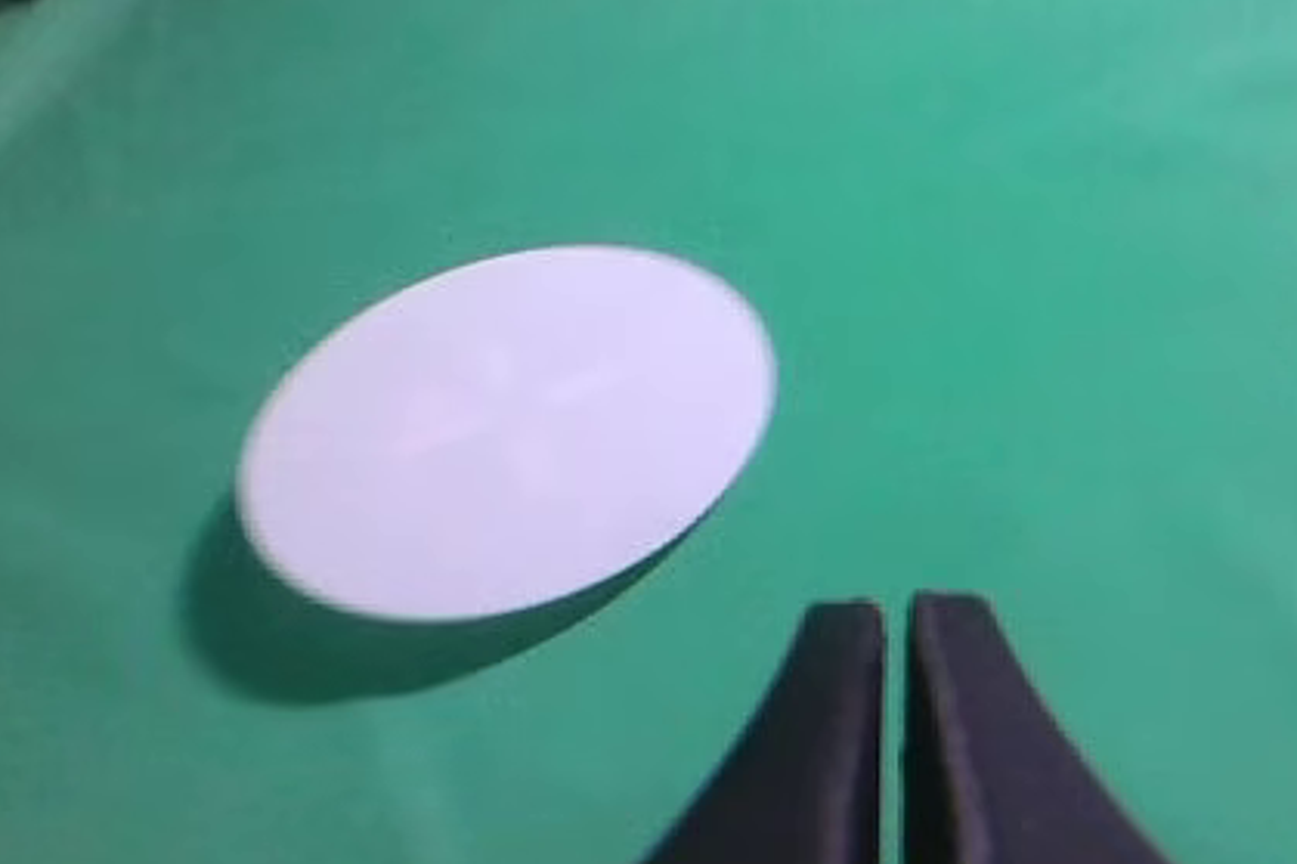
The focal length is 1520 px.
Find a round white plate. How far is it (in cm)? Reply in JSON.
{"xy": [518, 425], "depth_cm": 33.9}
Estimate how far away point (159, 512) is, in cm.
35.6
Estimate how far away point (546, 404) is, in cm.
34.2
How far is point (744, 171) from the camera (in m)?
0.407
